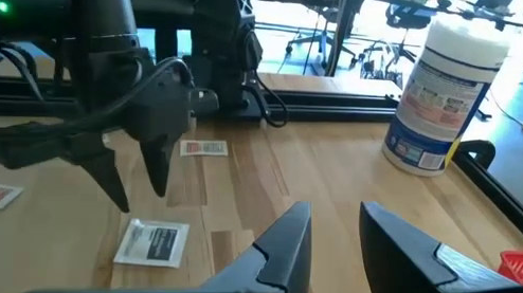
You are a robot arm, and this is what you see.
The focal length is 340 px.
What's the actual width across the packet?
6.0cm
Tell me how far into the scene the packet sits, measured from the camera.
33.8cm
